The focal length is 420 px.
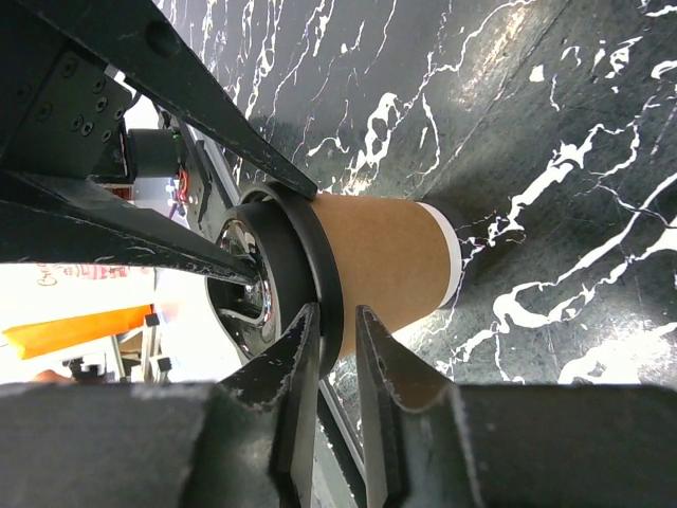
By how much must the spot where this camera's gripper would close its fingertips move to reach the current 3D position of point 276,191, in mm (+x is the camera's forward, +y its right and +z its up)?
(13, -24, 46)

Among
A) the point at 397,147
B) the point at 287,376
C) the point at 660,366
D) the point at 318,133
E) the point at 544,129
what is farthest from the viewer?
the point at 318,133

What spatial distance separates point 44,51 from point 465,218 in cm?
17.3

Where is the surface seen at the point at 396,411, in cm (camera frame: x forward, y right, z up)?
(6.4, 0.8, -2.4)

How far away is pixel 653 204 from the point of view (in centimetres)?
14.0

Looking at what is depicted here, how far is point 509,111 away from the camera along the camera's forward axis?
0.584 ft

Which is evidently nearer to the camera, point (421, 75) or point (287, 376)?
point (287, 376)

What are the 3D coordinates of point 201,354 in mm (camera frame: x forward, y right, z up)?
(636, -217, -147)

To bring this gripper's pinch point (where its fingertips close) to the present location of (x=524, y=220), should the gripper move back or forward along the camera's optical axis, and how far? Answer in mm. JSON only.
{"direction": "forward", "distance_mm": 30}

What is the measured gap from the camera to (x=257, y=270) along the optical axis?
0.543ft

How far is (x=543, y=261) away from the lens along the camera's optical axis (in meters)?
0.175

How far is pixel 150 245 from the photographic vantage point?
0.432ft

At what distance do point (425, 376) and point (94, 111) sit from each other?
5.52 inches

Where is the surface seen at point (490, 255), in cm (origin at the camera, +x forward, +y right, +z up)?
(19.6, 7.0, 0.1)

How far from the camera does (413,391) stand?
73mm

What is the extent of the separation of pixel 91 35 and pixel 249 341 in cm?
12.3

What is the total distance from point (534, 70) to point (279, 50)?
22.4 cm

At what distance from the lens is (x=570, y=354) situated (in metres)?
0.171

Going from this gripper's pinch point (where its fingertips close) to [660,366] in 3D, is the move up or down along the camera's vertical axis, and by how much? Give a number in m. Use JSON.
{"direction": "down", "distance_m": 0.019}

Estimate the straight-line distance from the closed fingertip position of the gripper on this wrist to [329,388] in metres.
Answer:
0.211

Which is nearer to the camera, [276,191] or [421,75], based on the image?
[276,191]

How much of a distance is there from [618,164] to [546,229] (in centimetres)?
3.6

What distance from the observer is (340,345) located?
0.525 feet

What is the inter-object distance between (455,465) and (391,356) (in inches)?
2.16

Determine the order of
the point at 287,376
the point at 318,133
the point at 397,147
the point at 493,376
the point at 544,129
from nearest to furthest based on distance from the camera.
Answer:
the point at 287,376 → the point at 544,129 → the point at 493,376 → the point at 397,147 → the point at 318,133

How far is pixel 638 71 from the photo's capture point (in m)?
0.139

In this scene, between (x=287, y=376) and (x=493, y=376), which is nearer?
(x=287, y=376)
